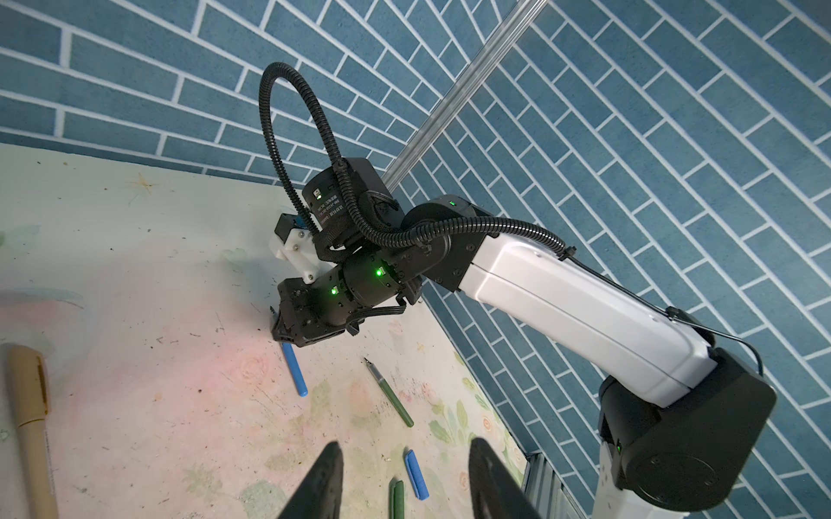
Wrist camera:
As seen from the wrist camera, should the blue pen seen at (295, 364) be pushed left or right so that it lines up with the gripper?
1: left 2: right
2
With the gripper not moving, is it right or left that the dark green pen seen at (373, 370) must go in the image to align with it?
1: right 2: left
1
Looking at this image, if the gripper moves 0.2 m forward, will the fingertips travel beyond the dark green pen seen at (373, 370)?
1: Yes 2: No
2
